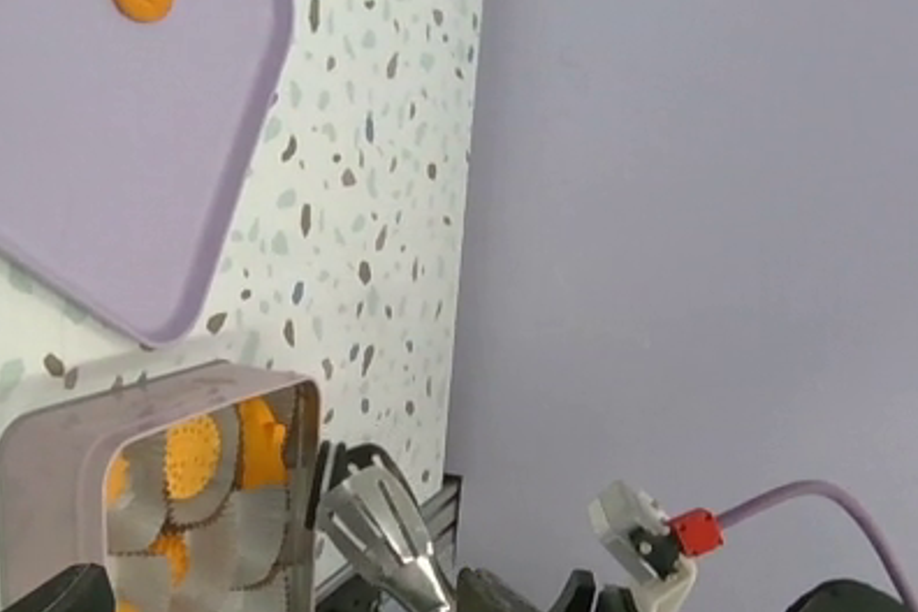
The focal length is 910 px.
**If this image were projected onto a see-through screen, is the tray at column 79, row 135 on the left or right for viewers behind the screen?**
right

**Which half of the photo, right or left, would you crop off to keep the part of the tray at column 79, row 135?**
right

